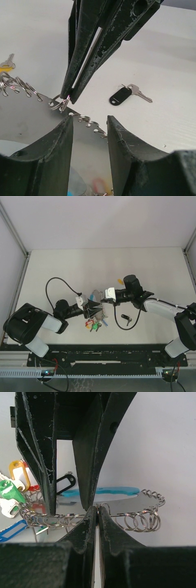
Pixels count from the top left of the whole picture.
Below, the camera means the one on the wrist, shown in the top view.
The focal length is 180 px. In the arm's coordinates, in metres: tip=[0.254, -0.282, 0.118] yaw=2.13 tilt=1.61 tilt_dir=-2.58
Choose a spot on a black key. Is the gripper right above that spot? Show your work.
Black key: at (120, 96)
Where the gripper would land: (89, 167)
Offset right in the picture ≈ 0.052 m
Offset up in the picture ≈ 0.123 m
Picture right, in the arm's axes = (cos(yaw), sin(yaw)) = (cos(2.13), sin(2.13)) = (-0.531, 0.848)
Picture up, in the arm's axes = (-sin(yaw), cos(yaw)) = (-0.848, -0.531)
Move = offset right × picture right + offset up × picture up = 0.052 × (-0.531, 0.848) + 0.123 × (-0.848, -0.531) = (-0.132, -0.021) m
Goal = tip + move = (0.254, -0.282) + (-0.132, -0.021) = (0.122, -0.303) m
Length of the move = √((-0.132)² + (-0.021)²) = 0.134 m
Lined up (within 0.02 m)? 0.134 ≥ 0.02, so no
